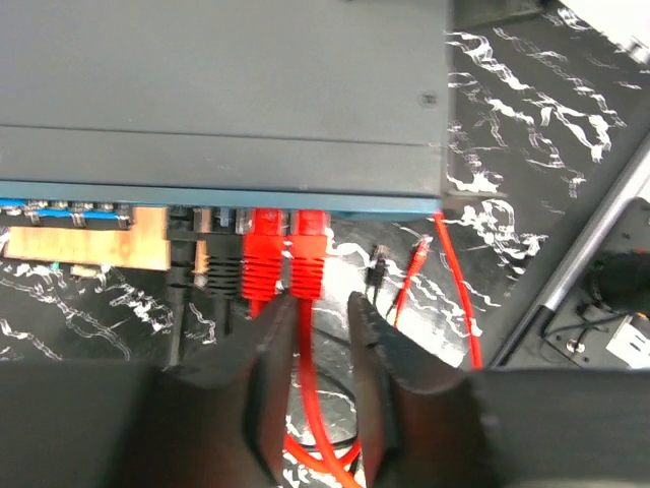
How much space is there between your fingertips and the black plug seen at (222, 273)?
3.8 cm, roughly.

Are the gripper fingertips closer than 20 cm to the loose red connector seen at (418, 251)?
no

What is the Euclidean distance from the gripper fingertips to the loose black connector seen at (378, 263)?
The gap is 28.6 cm.

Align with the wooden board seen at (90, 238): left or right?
Left, that's it.

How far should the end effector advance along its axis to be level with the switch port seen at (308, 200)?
It's 0.7 cm.

